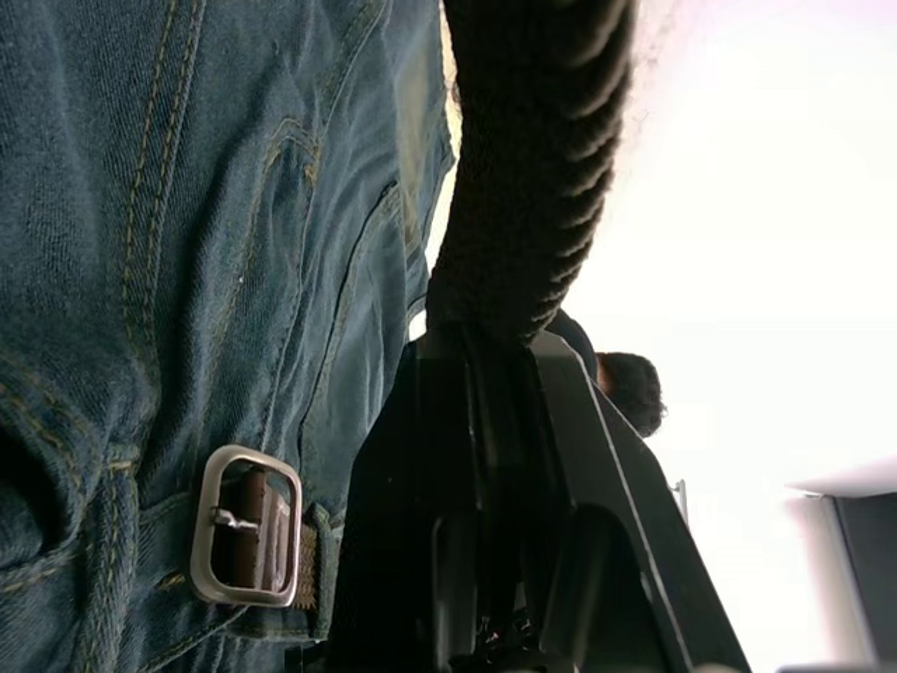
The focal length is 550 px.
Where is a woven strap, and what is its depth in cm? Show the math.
Pixel: (533, 184)
Edges: (460, 165), (613, 174)
Apparent size = sqrt((613 - 460)^2 + (174 - 165)^2) = 153 px
Physical size: about 1.8 cm
Distance = focal length * physical size / apparent size = 550 * 1.8 / 153 = 6.5 cm
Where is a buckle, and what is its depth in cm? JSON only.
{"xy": [248, 526], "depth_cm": 15.0}
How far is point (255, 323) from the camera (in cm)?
16.2
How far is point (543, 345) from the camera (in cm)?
7.6
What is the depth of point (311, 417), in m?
0.220
